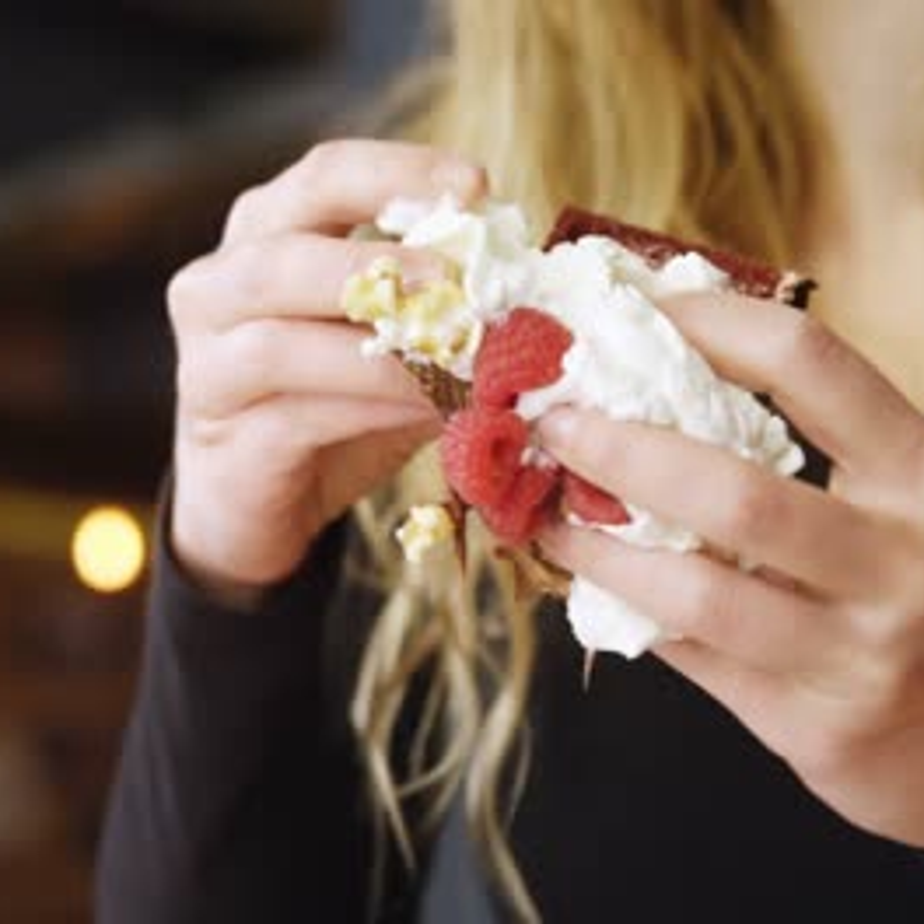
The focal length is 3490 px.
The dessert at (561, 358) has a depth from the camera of 720mm.
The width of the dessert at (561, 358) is 95mm.
